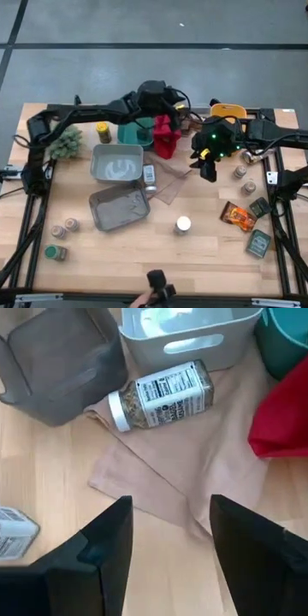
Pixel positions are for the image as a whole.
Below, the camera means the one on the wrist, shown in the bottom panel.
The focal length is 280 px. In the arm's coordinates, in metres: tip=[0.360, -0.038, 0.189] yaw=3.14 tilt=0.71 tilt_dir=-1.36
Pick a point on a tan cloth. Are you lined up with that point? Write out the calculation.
Tan cloth: at (196, 470)
Going straight down, the gripper lands at: (186, 539)
Offset right in the image: about 0.014 m
Offset up in the image: about 0.070 m
Image right, in the arm's axes = (cos(yaw), sin(yaw)) = (cos(3.14), sin(3.14)) = (-1.000, 0.002)
Image up, in the arm's axes = (-sin(yaw), cos(yaw)) = (-0.002, -1.000)
Move = offset right * image right + offset up * image up = 0.014 * (-1.000, 0.002) + 0.070 * (-0.002, -1.000) = (-0.014, -0.070) m
Goal = tip + move = (0.360, -0.038) + (-0.014, -0.070) = (0.346, -0.108) m
Distance to move = sqrt((-0.014)^2 + (-0.070)^2) = 0.071 m
Lined up (within 0.02 m)? 0.071 >= 0.02, so no
